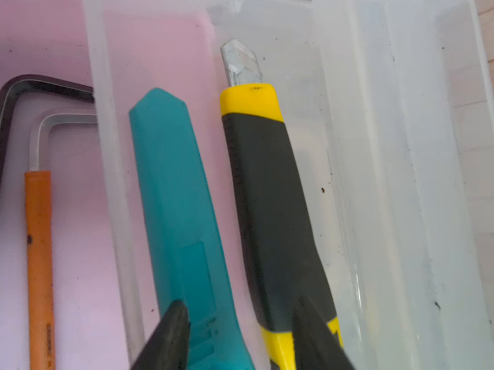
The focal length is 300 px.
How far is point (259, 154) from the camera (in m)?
0.134
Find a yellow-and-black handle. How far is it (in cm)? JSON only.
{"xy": [286, 275], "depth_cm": 12.8}
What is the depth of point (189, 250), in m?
0.113
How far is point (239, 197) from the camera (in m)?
0.131
